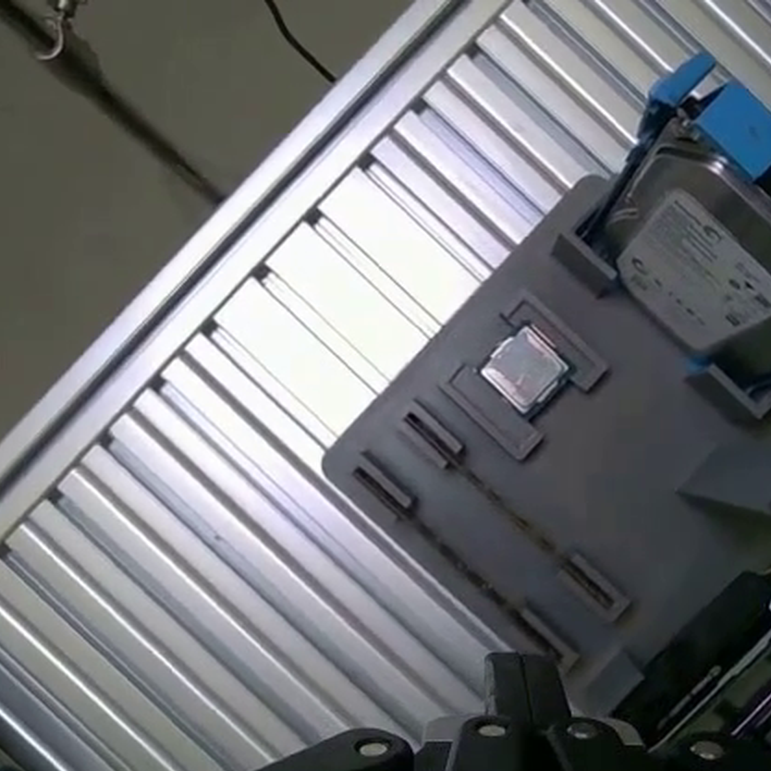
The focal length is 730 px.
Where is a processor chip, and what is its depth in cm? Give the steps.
Position in the image: (527, 370)
Edge pixels: (500, 344), (549, 394)
Size in pixels = sqrt((549 - 500)**2 + (394 - 344)**2) = 70 px
True size ~ 3.4 cm
Depth = focal length * true size / size in pixels = 730 * 3.4 / 70 = 35.5 cm
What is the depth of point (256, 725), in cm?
37.7
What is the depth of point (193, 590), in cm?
37.8
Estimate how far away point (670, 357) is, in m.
0.369
